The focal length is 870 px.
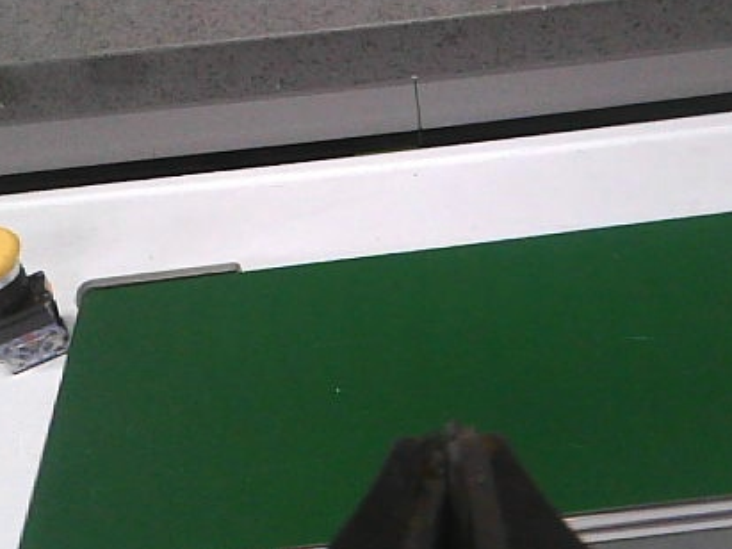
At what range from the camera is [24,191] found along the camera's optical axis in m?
0.62

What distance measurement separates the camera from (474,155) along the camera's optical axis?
0.58m

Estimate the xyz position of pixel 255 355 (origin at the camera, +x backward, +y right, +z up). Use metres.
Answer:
(-0.393, -0.049, -0.036)

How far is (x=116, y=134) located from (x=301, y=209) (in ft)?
0.43

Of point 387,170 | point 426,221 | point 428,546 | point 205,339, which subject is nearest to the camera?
point 428,546

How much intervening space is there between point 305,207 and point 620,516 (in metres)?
0.31

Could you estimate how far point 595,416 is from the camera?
0.34m

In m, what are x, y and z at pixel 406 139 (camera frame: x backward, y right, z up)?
(-0.595, 0.028, 0.091)

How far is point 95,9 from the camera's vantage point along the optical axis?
568mm

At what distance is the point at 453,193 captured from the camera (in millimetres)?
553

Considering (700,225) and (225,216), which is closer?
(700,225)

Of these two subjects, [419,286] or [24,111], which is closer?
[419,286]

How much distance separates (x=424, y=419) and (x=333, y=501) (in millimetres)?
50

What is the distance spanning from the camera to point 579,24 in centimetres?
51.9

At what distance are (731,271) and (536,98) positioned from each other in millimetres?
224

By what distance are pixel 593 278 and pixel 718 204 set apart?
0.17m

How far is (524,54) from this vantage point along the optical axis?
53.3 centimetres

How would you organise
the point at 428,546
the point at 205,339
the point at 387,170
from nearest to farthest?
the point at 428,546 → the point at 205,339 → the point at 387,170

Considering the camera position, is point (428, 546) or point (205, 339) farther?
point (205, 339)

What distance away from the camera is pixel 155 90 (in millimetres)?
547

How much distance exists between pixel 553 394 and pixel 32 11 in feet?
1.37

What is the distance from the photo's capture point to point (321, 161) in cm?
59.3

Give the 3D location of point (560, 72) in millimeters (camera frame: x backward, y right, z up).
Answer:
(-553, 124, 129)
